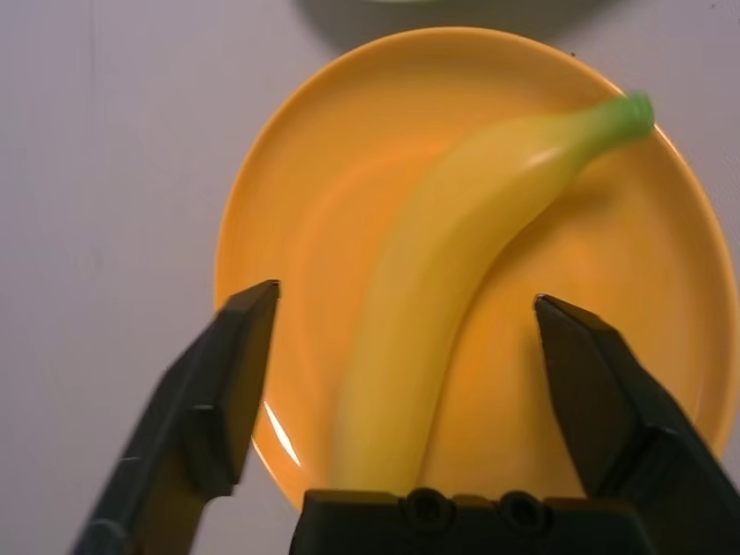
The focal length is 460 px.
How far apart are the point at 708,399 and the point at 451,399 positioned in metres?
0.072

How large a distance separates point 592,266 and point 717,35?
0.062 meters

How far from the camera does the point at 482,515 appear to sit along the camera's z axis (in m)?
0.061

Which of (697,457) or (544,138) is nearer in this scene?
(697,457)

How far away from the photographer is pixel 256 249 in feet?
0.622

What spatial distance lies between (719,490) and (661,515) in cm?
1.3

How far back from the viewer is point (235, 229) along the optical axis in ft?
0.617

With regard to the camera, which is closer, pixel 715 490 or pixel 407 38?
pixel 715 490

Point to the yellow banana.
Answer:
(463, 231)

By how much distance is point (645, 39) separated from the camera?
11.7cm

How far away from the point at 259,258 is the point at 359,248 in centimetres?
4.6

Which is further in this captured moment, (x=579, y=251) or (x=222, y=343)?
(x=579, y=251)

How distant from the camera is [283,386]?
193 millimetres

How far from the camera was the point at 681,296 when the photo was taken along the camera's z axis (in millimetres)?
111

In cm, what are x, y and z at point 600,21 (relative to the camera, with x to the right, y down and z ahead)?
(6.3, -7.0, 12.3)

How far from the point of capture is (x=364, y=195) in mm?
166

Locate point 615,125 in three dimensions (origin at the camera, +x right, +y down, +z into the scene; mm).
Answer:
(56, -35, 103)

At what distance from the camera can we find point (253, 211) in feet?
0.605
